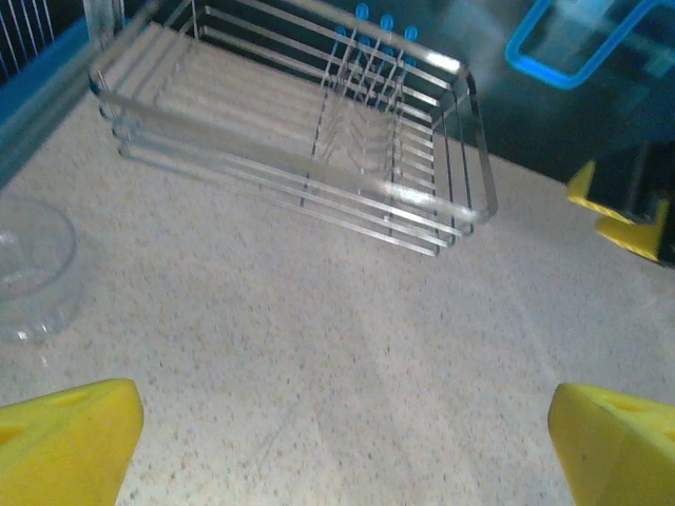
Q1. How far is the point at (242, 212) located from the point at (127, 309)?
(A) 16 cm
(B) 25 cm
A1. A

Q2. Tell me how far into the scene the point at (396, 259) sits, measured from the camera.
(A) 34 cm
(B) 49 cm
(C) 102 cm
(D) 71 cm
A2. B

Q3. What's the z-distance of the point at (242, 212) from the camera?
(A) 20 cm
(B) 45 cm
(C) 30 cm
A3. B

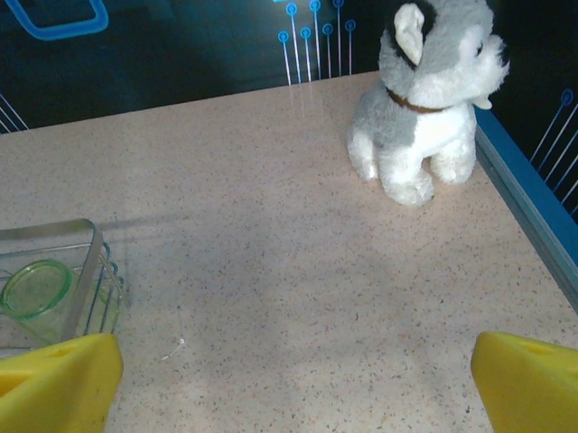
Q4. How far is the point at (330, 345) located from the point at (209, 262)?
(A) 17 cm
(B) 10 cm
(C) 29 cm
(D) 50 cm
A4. A

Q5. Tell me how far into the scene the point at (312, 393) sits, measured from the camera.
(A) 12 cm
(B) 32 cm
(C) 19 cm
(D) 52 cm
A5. B

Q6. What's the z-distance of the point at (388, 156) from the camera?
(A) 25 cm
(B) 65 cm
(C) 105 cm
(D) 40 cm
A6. D

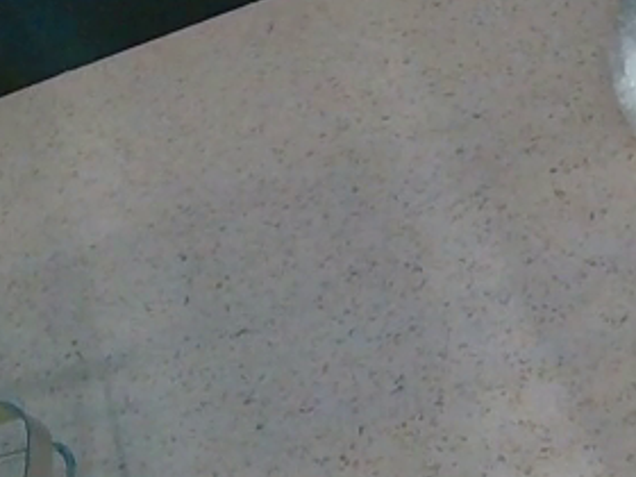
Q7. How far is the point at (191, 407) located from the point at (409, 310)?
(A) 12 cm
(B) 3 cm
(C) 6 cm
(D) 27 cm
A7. A

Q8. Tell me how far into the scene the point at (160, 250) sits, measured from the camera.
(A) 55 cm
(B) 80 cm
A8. A

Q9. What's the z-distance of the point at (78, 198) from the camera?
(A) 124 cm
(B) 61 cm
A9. B

